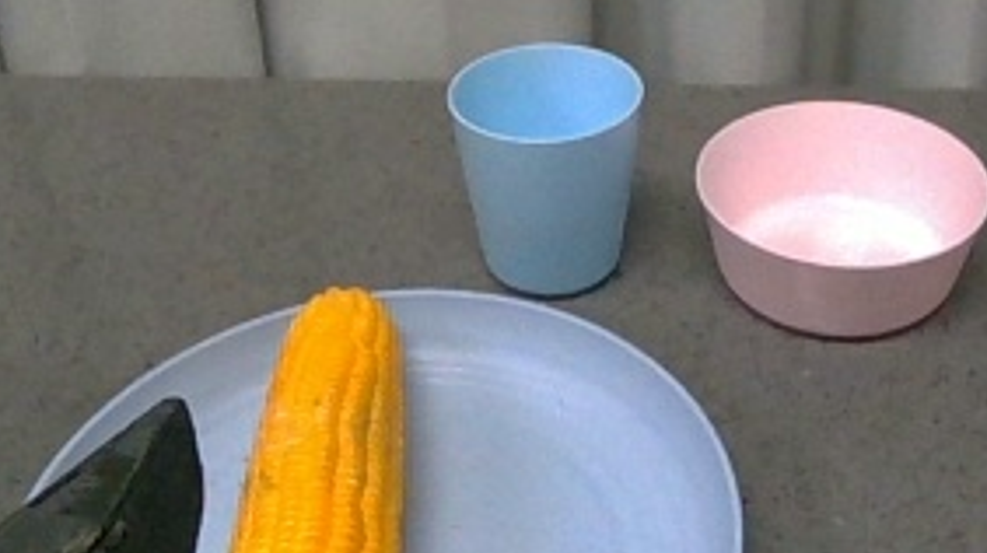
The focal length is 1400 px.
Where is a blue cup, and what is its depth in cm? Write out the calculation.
Pixel: (551, 159)
Edge pixels: (463, 169), (631, 169)
Size in the image = 631 − 463 = 168 px
Actual size ≈ 6.6 cm
Distance from the camera = focal length × actual size ÷ size in the image = 1400 × 6.6 ÷ 168 = 55.0 cm
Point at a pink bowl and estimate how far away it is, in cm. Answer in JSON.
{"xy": [841, 215], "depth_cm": 61.1}
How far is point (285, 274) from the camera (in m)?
0.59
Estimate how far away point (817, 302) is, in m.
0.54
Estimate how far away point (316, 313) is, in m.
0.49
